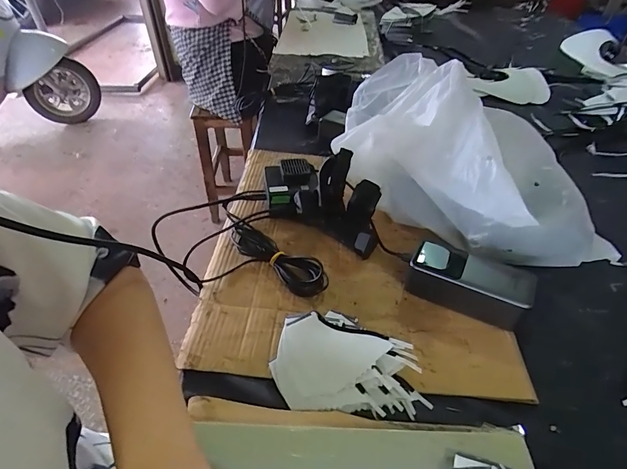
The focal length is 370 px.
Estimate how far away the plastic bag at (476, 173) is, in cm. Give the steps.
Edge pixels: (386, 63), (616, 264)
Real span ≈ 40.0 cm
Span in the image = √((616 - 386)² + (264 - 63)²) = 305 px
Depth = focal length × real span / span in the image = 370 × 40.0 / 305 = 48.5 cm
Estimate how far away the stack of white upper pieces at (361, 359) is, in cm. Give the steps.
Edge pixels: (272, 359), (421, 372)
Real span ≈ 14.1 cm
Span in the image = √((421 - 272)² + (372 - 359)²) = 150 px
Depth = focal length × real span / span in the image = 370 × 14.1 / 150 = 34.8 cm
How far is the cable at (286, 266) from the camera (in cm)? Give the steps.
Edge pixels: (231, 236), (328, 285)
Real span ≈ 13.6 cm
Span in the image = √((328 - 231)² + (285 - 236)²) = 109 px
Depth = focal length × real span / span in the image = 370 × 13.6 / 109 = 46.2 cm
